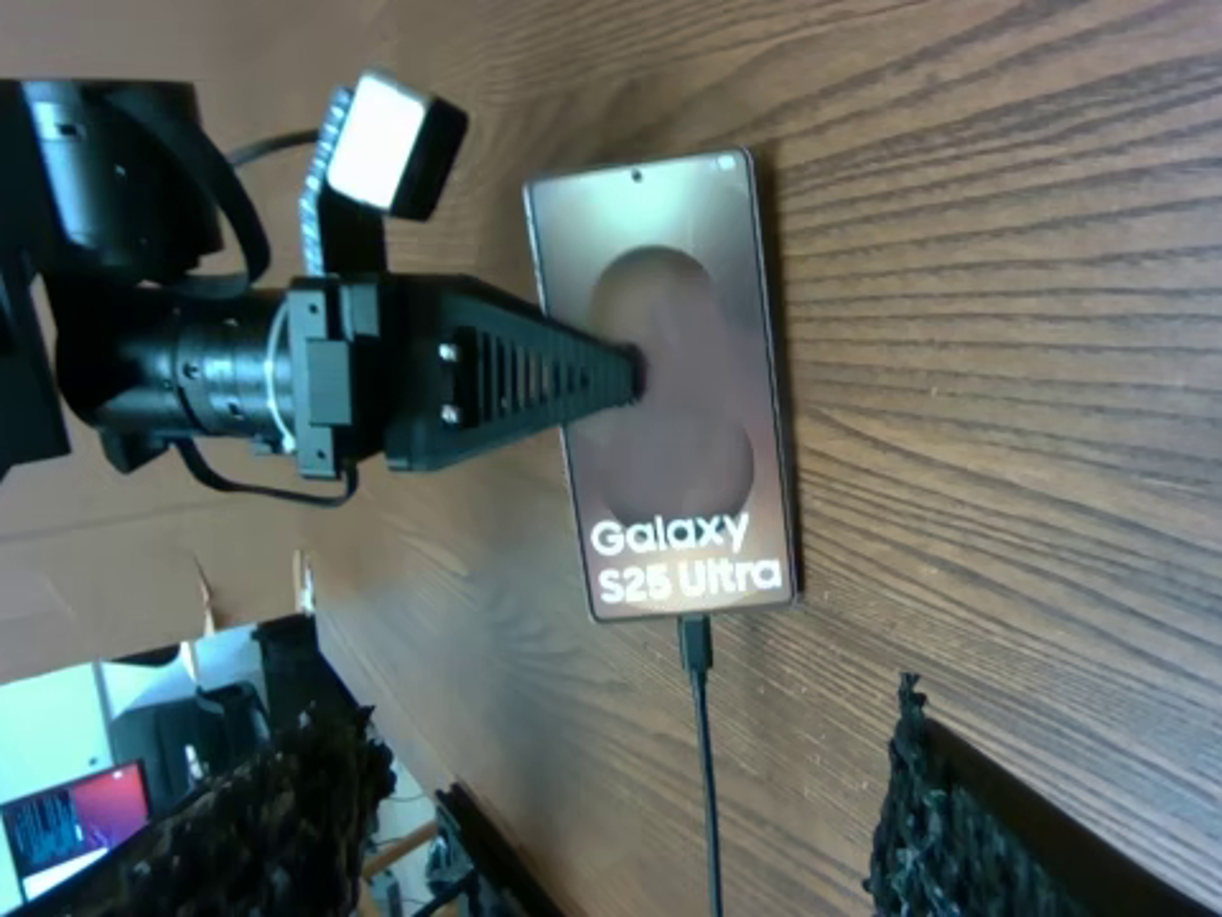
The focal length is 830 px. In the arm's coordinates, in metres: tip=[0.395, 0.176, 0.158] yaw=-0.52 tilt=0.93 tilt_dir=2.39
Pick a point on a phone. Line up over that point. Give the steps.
Phone: at (668, 332)
Going straight down, the gripper lands at: (1199, 501)
Gap right in the picture: about -0.159 m
Gap up in the picture: about 0.028 m
Picture right, in the arm's axes = (cos(yaw), sin(yaw)) = (cos(-0.52), sin(-0.52)) = (0.868, -0.497)
Picture up, in the arm's axes = (-sin(yaw), cos(yaw)) = (0.497, 0.868)
Move = gap right * picture right + gap up * picture up = -0.159 * (0.868, -0.497) + 0.028 * (0.497, 0.868) = (-0.124, 0.103) m
Target = tip + move = (0.395, 0.176) + (-0.124, 0.103) = (0.271, 0.279) m
Distance to move = sqrt((-0.124)^2 + 0.103^2) = 0.161 m
Lined up already (within 0.02 m)? 0.161 >= 0.02, so no
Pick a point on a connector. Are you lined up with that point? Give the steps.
Connector: at (701, 635)
Going straight down, the gripper lands at: (1199, 501)
Gap right in the picture: about -0.156 m
Gap up in the picture: about -0.092 m
Picture right, in the arm's axes = (cos(yaw), sin(yaw)) = (cos(-0.52), sin(-0.52)) = (0.868, -0.497)
Picture up, in the arm's axes = (-sin(yaw), cos(yaw)) = (0.497, 0.868)
Move = gap right * picture right + gap up * picture up = -0.156 * (0.868, -0.497) + (-0.092) * (0.497, 0.868) = (-0.181, -0.002) m
Target = tip + move = (0.395, 0.176) + (-0.181, -0.002) = (0.214, 0.174) m
Distance to move = sqrt((-0.181)^2 + (-0.002)^2) = 0.181 m
Lined up (within 0.02 m)? 0.181 >= 0.02, so no
